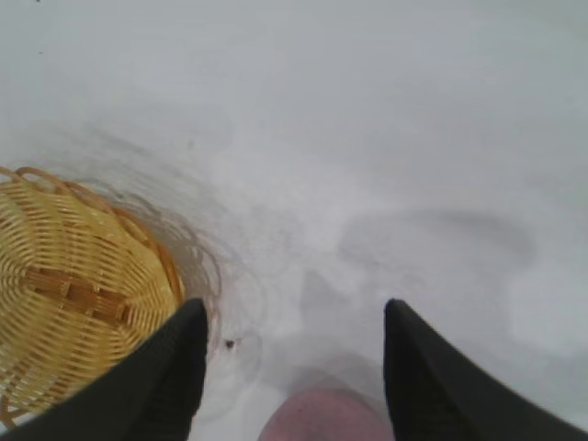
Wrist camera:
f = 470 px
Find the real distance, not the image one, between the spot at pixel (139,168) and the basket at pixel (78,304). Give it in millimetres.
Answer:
82
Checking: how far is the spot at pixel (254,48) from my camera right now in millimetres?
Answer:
263
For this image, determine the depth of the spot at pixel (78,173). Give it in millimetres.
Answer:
280
